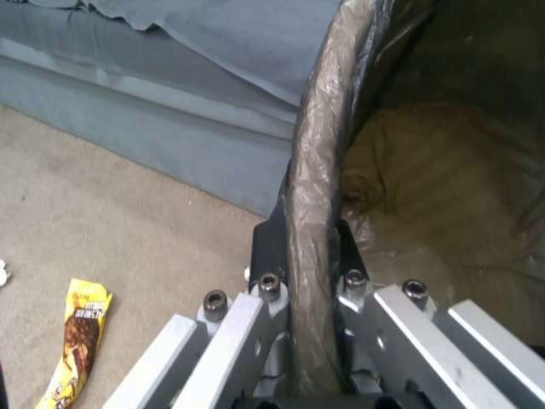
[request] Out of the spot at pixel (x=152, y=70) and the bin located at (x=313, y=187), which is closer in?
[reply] the bin located at (x=313, y=187)
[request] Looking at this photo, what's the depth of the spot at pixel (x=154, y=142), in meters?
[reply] 0.675 m
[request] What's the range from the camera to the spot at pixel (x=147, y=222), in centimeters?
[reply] 64.7 cm
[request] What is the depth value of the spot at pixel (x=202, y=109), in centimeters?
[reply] 51.2 cm
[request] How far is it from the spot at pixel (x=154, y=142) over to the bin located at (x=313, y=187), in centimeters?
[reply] 65.4 cm
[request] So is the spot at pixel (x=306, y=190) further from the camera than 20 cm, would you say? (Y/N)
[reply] N
